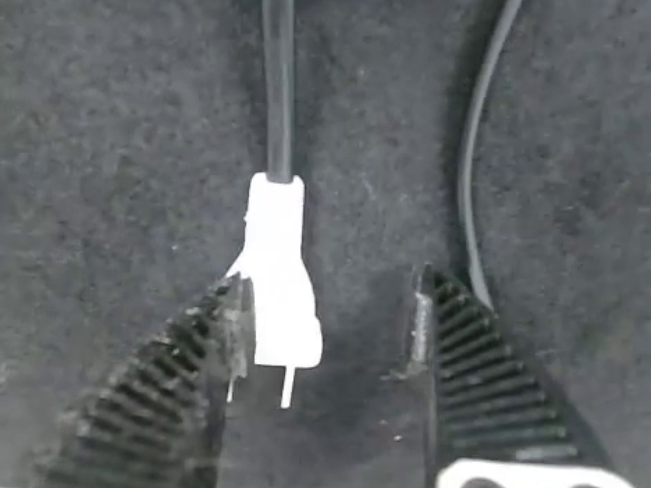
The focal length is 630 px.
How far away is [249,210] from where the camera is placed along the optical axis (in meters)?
0.12

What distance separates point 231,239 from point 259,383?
0.121 feet

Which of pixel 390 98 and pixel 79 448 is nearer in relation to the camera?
pixel 79 448

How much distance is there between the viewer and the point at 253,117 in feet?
0.37

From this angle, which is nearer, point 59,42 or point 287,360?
point 59,42

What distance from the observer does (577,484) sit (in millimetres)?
77

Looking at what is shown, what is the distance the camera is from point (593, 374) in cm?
14.4

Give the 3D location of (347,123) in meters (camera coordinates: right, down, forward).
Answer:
(0.004, -0.022, 0.114)

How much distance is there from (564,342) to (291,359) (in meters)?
0.06

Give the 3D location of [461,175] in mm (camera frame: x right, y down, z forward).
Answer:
(26, -13, 120)

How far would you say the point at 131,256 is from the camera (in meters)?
0.13

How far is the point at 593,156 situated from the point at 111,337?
0.344 ft

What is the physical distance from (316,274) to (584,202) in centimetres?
5.5

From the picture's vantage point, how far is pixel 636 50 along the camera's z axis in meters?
0.11

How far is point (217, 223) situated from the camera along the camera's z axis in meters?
0.12

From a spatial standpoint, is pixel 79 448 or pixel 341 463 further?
pixel 341 463

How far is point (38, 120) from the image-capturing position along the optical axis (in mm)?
113

